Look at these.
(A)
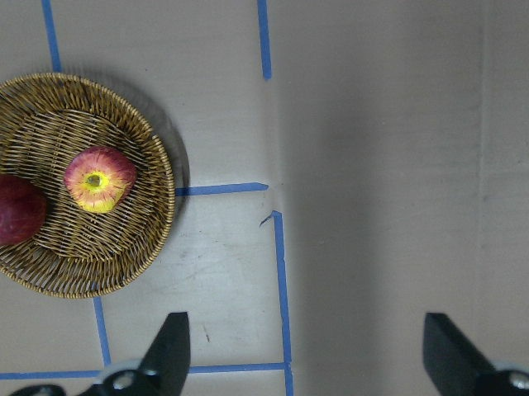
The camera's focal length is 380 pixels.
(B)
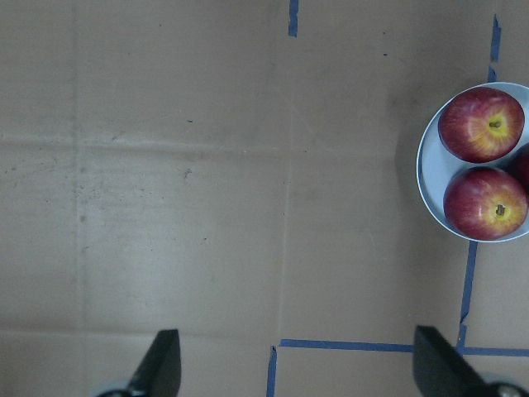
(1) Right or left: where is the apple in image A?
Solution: left
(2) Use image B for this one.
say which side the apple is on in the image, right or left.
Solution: right
